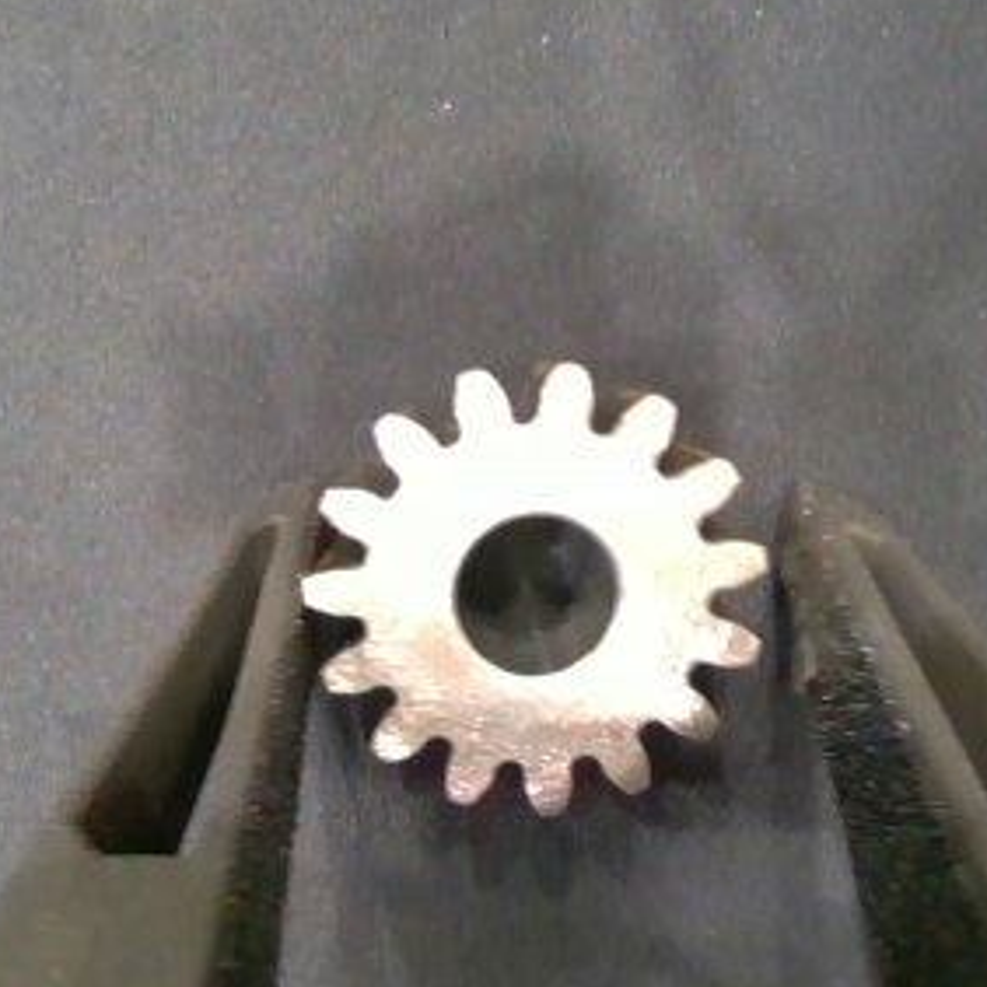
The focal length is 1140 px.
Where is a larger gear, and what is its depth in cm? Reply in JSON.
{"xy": [540, 575], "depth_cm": 12.6}
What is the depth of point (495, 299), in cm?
12.5
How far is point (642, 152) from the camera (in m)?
0.122
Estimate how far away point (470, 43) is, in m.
0.121
